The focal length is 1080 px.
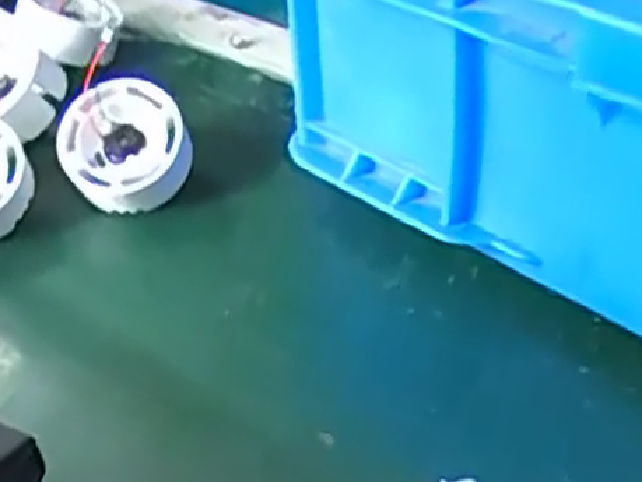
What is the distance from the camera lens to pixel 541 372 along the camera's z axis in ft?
1.280

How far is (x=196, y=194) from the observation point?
47.4 cm

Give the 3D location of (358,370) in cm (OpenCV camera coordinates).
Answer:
(1.4, 4.7, 39.3)

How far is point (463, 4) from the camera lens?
35.1 cm

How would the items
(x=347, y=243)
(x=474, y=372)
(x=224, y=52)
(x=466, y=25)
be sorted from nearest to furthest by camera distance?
(x=466, y=25), (x=474, y=372), (x=347, y=243), (x=224, y=52)

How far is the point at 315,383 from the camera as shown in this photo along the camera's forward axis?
39.0cm

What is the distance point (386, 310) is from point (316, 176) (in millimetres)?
69

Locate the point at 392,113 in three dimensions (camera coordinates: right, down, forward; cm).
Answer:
(2.7, -4.9, 41.2)

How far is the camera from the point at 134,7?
615 millimetres

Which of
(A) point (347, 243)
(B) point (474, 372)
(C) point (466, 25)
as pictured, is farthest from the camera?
(A) point (347, 243)

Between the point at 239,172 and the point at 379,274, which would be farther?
the point at 239,172

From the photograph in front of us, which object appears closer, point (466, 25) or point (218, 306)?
point (466, 25)

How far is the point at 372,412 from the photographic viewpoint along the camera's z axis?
37.8 cm

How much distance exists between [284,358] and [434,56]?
4.80 inches

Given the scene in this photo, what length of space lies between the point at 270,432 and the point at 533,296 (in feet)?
0.361

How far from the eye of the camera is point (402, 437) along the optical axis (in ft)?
1.209

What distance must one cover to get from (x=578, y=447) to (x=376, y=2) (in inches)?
6.59

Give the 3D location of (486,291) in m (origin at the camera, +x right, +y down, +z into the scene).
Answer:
(0.063, 0.019, 0.415)

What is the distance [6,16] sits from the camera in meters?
0.570

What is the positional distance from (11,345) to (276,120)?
0.162 m

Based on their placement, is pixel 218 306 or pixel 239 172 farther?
pixel 239 172

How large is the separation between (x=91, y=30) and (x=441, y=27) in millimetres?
246

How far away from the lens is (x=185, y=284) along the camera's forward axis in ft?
1.447
